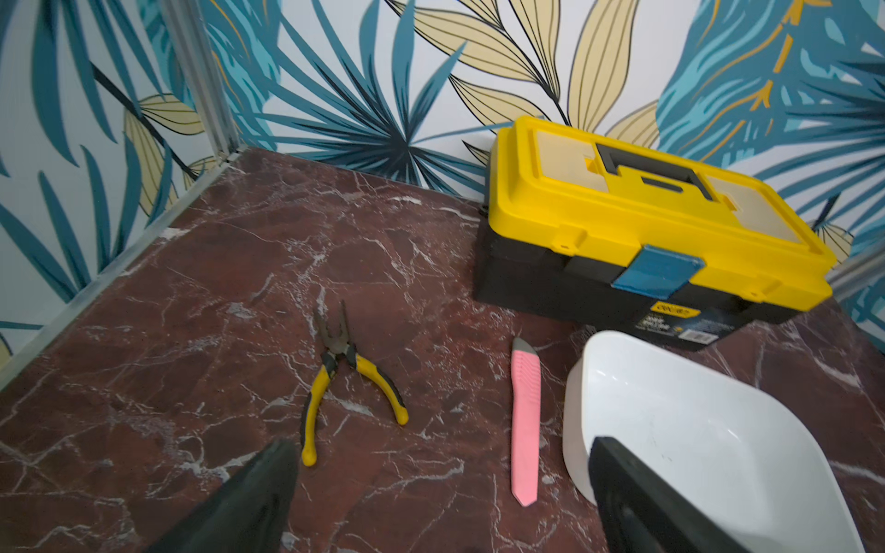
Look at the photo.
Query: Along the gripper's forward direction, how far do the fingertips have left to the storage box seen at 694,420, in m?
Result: 0.191 metres
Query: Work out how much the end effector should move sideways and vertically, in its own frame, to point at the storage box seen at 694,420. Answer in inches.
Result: right by 11.8 inches, down by 8.7 inches
